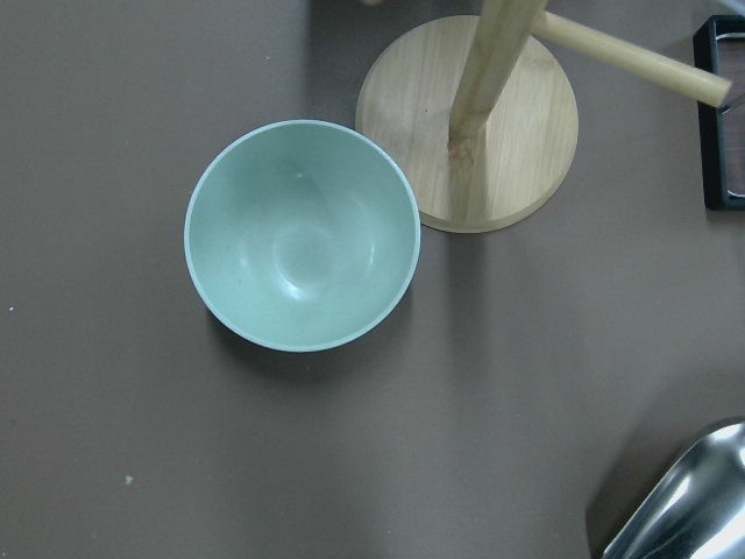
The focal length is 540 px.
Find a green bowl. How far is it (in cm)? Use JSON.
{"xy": [300, 232], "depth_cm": 35.6}
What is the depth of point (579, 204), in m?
0.366
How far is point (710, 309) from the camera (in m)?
0.357
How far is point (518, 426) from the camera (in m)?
0.349
